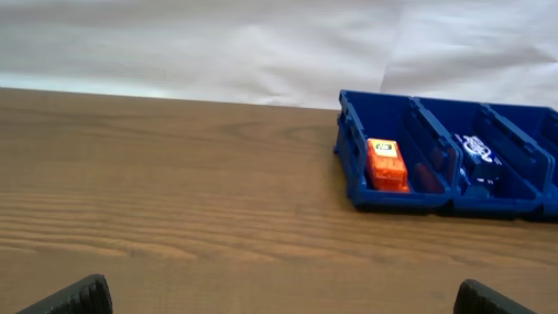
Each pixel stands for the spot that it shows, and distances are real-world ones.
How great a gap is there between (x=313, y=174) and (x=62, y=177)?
294 millimetres

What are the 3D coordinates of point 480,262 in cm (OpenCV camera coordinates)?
(19.5, 10.2, 34.2)

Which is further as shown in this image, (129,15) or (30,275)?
(129,15)

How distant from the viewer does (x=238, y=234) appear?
0.35m

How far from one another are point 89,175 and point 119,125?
0.429 ft

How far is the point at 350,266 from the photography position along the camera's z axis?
0.33 metres

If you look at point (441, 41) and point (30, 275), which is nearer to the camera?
point (30, 275)

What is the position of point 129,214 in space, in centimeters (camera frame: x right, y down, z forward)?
(-15.2, 5.8, 35.8)

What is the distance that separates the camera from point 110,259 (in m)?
0.31

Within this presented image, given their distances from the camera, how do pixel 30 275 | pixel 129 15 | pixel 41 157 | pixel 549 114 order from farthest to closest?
pixel 129 15, pixel 549 114, pixel 41 157, pixel 30 275

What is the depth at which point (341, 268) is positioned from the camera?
321mm

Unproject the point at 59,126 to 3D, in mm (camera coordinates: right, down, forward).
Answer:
(-309, -43, 499)

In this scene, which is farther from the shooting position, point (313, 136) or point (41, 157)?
point (313, 136)

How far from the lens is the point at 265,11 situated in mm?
549

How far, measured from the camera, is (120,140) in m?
0.48

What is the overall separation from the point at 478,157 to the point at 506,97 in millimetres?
281

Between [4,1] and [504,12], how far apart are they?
0.75 m

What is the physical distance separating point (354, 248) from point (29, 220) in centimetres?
31.6

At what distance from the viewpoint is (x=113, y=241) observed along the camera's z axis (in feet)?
1.06

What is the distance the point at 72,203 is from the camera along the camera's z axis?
36.5 centimetres

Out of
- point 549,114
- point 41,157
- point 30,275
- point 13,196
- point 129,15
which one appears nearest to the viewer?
point 30,275

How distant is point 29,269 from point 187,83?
391mm

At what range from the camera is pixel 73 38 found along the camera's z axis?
56.6cm
